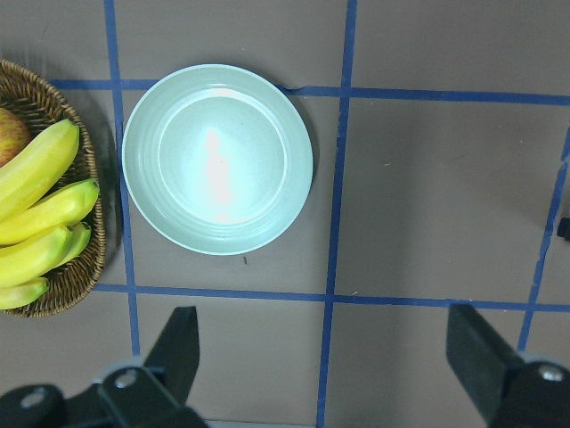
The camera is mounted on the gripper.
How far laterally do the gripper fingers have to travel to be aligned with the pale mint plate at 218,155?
left: 3.8 in
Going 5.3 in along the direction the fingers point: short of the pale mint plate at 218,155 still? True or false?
true
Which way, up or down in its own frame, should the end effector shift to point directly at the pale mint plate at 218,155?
up
